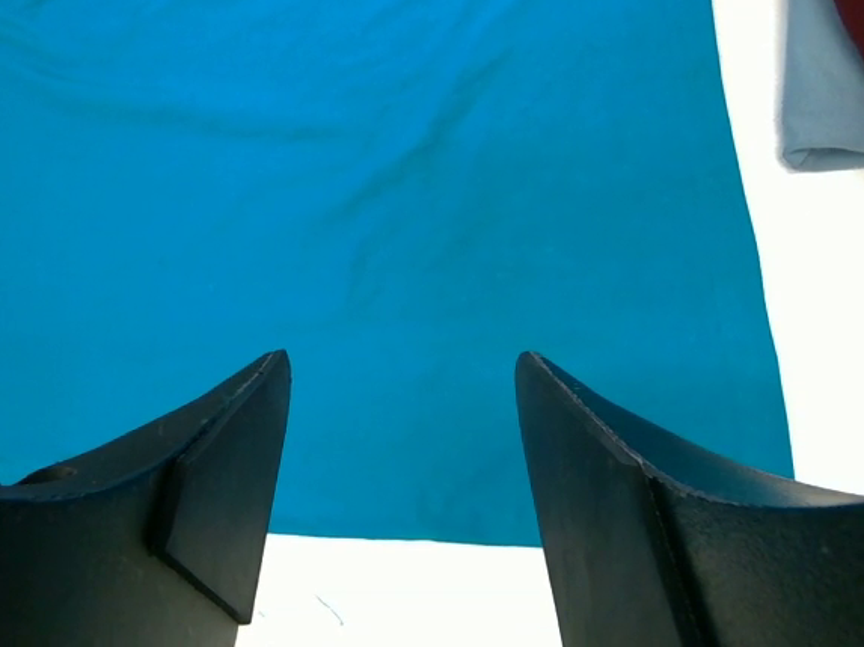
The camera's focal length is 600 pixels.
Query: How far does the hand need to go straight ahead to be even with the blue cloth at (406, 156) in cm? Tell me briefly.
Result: 19.2 cm forward.
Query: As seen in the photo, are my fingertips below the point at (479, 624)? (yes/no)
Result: No.
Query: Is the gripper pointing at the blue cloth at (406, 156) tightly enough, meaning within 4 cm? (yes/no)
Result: no
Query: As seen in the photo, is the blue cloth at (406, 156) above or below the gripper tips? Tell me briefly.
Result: The blue cloth at (406, 156) appears above the gripper tips in the photo.
